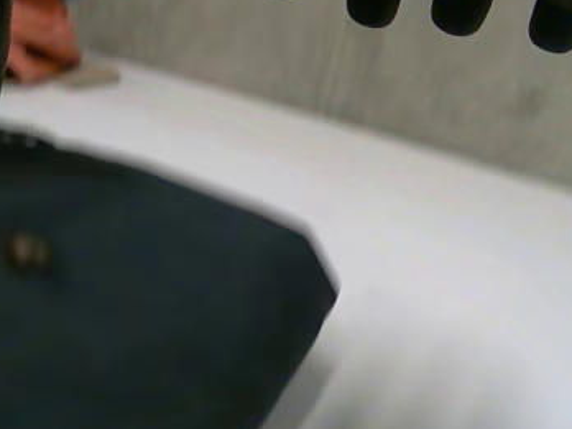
### the depth at the garment at column 43, row 17? Tell me briefly.
Roughly 659 millimeters.

### What's the camera depth reading for the point at column 249, row 152? Tell me briefly.
Estimated at 577 millimeters.

### What depth does the camera see the point at column 558, row 276 at? Tell me briefly.
About 440 millimeters from the camera.

### Please report the distance between the lens and the point at column 129, row 18. Tell me briefly.
Looks like 826 millimeters.

